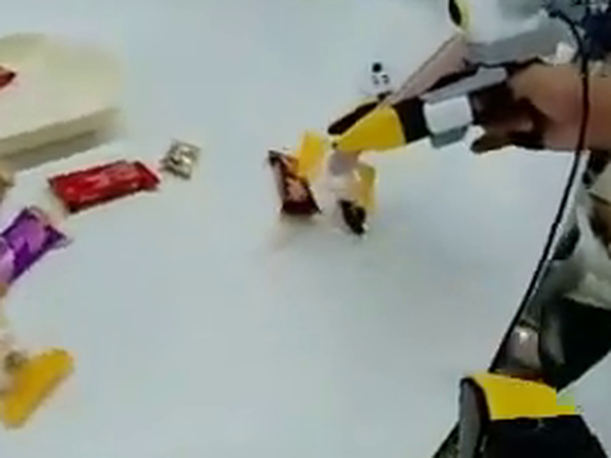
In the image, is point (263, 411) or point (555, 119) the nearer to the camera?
point (263, 411)

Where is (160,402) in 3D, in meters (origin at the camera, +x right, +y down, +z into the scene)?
(-0.074, 0.097, 0.245)

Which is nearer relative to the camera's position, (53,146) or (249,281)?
(249,281)

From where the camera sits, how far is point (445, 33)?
3.942ft

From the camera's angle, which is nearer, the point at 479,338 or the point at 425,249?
the point at 479,338

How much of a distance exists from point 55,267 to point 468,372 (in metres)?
0.298

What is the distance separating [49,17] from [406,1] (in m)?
1.164

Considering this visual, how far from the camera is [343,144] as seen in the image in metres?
0.334

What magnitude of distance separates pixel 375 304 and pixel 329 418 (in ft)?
0.347

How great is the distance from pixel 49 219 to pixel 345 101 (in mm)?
428

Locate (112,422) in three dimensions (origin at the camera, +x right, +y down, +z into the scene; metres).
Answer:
(-0.094, 0.105, 0.225)

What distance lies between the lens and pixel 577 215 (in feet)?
3.390

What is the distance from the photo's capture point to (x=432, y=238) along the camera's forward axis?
1.465 ft

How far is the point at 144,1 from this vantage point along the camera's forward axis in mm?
714

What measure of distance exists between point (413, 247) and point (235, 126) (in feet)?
0.711

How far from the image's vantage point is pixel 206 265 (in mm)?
331

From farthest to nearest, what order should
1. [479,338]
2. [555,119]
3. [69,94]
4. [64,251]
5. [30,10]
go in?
[30,10] → [69,94] → [479,338] → [555,119] → [64,251]

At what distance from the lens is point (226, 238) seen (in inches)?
14.10

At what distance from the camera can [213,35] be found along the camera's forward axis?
0.671 m

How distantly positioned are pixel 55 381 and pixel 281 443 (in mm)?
128

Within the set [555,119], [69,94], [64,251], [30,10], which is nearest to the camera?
[64,251]

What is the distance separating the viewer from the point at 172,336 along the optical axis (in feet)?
0.916

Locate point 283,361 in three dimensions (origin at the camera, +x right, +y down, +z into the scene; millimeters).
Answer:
(-11, 82, 294)
